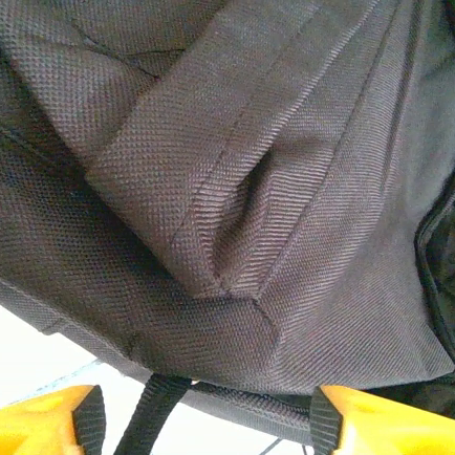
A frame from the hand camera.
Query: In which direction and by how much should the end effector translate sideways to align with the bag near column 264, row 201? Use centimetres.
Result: Right: 1.5 centimetres.
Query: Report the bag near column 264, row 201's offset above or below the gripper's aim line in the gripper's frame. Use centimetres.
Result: Up: 3.5 centimetres.
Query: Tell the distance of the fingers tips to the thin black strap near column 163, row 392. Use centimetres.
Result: 1.3 centimetres.
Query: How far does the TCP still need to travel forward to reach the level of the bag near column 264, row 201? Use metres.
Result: 0.038 metres.
